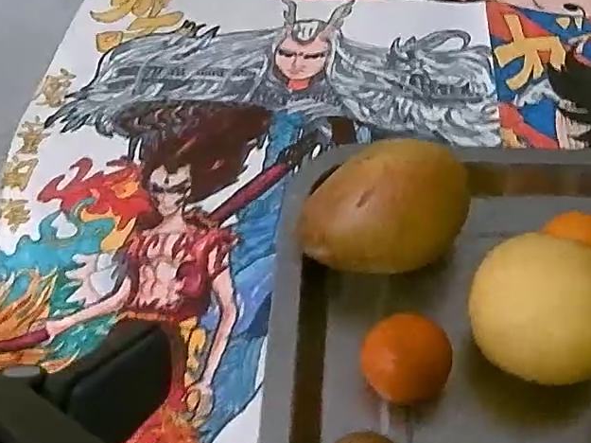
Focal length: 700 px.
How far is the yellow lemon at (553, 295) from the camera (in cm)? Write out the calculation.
Real size ≈ 5.5 cm
Edge pixels: (517, 378), (577, 242)
Size in pixels = √((577 - 517)² + (378 - 242)²) = 149 px
Distance = focal length · real size / size in pixels = 700 · 5.5 / 149 = 25.8 cm
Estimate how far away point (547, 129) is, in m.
0.37
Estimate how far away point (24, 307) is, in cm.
27.6
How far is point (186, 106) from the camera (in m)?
0.35
